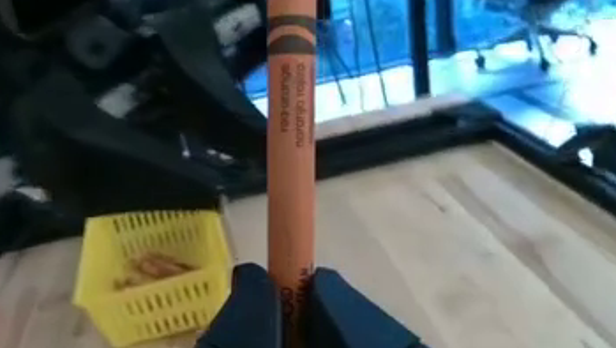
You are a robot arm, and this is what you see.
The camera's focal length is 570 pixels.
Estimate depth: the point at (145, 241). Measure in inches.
20.7
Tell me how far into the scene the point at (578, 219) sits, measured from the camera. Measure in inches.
19.6
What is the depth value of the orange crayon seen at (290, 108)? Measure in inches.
3.9
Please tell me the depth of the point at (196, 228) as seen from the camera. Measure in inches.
21.0
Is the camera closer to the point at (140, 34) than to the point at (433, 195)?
Yes
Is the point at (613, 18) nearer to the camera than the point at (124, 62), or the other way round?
point at (124, 62)
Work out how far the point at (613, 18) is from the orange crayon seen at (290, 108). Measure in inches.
162.1
